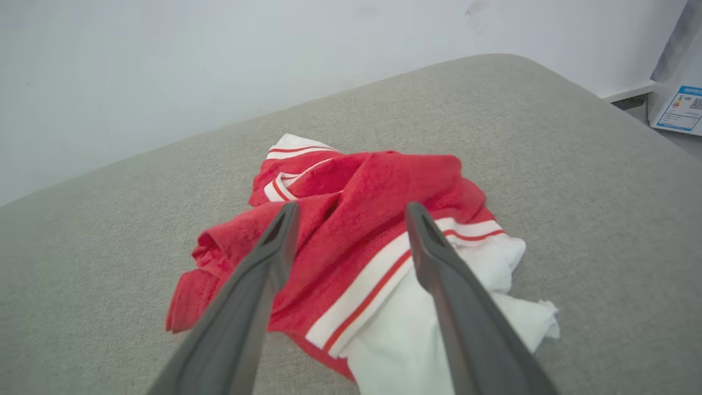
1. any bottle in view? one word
No
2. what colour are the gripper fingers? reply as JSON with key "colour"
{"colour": "grey"}
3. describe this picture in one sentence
A two-finger gripper is over a crumpled red and white piece of fabric with striped bands, lying on a grey surface next to a pale wall.
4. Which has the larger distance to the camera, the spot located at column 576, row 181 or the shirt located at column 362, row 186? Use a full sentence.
Of the pair the spot located at column 576, row 181 and the shirt located at column 362, row 186, the one farther out is the spot located at column 576, row 181.
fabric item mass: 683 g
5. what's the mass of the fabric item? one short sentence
The fabric item's mass is 683 g.
